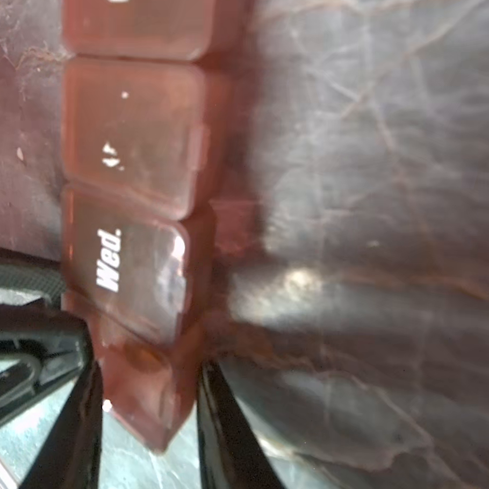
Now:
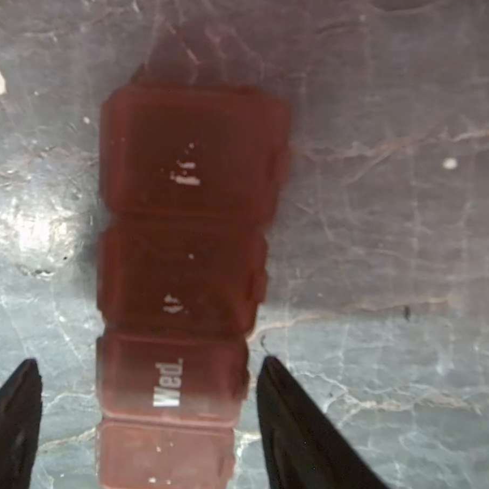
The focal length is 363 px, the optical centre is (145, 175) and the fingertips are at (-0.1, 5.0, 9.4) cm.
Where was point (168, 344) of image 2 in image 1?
[107, 206]
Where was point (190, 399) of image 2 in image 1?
[128, 289]
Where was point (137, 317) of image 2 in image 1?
[83, 168]
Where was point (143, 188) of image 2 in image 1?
[84, 12]
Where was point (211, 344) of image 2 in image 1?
[146, 217]
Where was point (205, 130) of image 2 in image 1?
out of view
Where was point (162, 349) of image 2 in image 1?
[103, 211]
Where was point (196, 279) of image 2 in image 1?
[130, 125]
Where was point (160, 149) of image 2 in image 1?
out of view
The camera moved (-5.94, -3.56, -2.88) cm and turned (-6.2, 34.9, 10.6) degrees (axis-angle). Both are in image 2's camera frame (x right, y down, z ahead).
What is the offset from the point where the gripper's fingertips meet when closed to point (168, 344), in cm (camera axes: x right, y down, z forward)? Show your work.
In image 1: (107, 206)
Lens distortion: small
Without the rotation = (107, 206) rotated by (6.2, -34.9, -10.6) degrees = (-161, 203)
Parallax in x = -161 - 168 = -329 px
Pixels from centre = -161 - 145 = -306 px
Depth = (focal length * move right - pixels from centre * move ahead) / parallax = (363 * (-5.94) - (-306) * (-2.88)) / (-329) = (-2156.22 - 881.28) / (-329) = -3037.5 / (-329) = 9.2 cm
Right of the camera ~ 0.6 cm
Down from the camera ~ 4.0 cm
Offset = (right, down, depth) - fingertips = (0.6, 4.0, 9.2) - (-0.1, 5.0, 9.4) = (0.7, -1.0, -0.2) cm
Is that point where the fingertips would close? yes
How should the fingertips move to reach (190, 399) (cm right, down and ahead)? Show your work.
In image 1: (128, 289)
Lens distortion: small
Without the rotation = (128, 289) rotated by (6.2, -34.9, -10.6) degrees = (-102, 292)
Parallax in x = -102 - 190 = -292 px
Pixels from centre = -102 - 145 = -247 px
Depth = (focal length * move right - pixels from centre * move ahead) / parallax = (363 * (-5.94) - (-247) * (-2.88)) / (-292) = (-2156.22 - 711.36) / (-292) = -2867.58 / (-292) = 9.8 cm
Right of the camera ~ 1.2 cm
Down from the camera ~ 5.7 cm
Offset = (right, down, depth) - fingertips = (1.2, 5.7, 9.8) - (-0.1, 5.0, 9.4) = (1.3, 0.7, 0.4) cm
Is that point where the fingertips would close? yes
